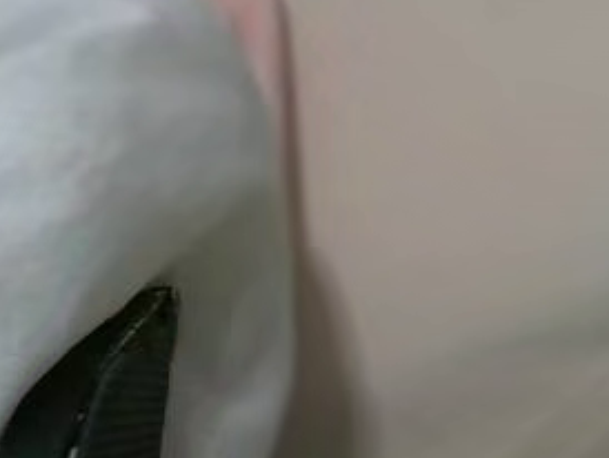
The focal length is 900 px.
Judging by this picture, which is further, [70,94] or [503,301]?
[503,301]

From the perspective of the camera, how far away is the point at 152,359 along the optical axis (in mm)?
95

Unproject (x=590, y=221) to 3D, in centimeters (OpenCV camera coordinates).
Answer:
(7.4, -0.2, 22.9)

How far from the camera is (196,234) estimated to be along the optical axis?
0.111m

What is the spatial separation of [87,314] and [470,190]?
6.64 inches

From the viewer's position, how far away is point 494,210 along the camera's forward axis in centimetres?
23.8

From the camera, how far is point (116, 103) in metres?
0.106

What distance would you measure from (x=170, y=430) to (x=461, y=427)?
109 millimetres

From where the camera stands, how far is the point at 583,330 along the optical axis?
0.214 metres

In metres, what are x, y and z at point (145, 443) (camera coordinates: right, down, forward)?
(-0.016, 0.022, 0.094)

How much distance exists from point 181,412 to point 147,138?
0.037 m

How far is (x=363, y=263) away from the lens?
238 millimetres

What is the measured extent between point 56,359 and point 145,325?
0.033ft

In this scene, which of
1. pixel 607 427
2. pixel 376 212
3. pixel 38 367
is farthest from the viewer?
pixel 376 212

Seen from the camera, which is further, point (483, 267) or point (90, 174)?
point (483, 267)

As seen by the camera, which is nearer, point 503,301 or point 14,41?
point 14,41

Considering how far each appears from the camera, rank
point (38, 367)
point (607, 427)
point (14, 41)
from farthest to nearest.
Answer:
point (607, 427)
point (14, 41)
point (38, 367)

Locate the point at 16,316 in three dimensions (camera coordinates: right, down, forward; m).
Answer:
(-0.026, 0.008, 0.085)

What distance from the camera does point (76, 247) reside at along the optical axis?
3.59 inches

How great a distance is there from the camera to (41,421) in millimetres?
81

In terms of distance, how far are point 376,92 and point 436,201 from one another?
4.7cm

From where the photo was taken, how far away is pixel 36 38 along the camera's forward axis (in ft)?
0.366

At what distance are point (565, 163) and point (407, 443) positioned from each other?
89 mm
